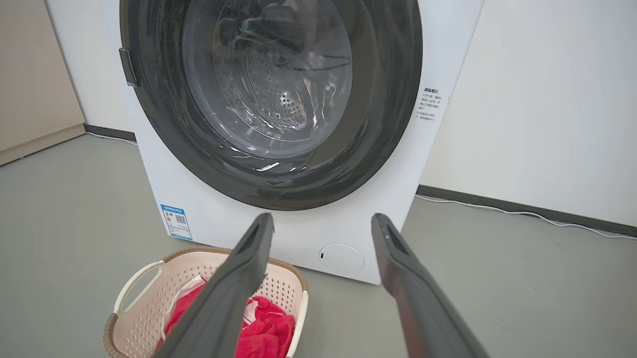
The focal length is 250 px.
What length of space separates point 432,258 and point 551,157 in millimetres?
527

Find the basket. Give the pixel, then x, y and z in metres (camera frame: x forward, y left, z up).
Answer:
[149, 293], at (0.434, 0.294, -0.162)

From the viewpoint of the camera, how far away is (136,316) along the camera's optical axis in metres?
0.408

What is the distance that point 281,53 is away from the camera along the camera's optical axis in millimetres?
372

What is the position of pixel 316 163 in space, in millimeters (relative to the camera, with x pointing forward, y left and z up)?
(413, 2, 62)

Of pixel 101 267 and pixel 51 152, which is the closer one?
pixel 101 267

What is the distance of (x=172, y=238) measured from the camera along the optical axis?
0.696 m

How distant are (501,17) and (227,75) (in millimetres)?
700

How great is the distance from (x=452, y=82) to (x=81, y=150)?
150.9 cm

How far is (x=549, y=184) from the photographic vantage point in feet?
2.659

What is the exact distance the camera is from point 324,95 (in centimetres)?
38.6

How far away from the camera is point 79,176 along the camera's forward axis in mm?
948

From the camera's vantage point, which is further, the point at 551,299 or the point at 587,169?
the point at 587,169

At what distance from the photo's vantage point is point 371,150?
14.73 inches

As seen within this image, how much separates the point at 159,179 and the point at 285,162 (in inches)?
12.93

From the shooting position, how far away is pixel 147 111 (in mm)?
447

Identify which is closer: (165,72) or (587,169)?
(165,72)

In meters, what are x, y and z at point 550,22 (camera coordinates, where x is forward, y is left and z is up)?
(0.589, -0.585, 0.449)
